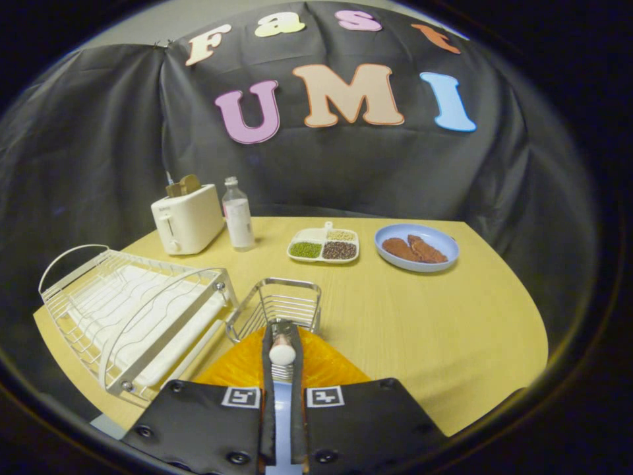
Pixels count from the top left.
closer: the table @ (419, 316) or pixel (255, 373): pixel (255, 373)
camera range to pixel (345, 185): 76.8 centimetres
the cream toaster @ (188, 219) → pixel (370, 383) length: 53.4 centimetres
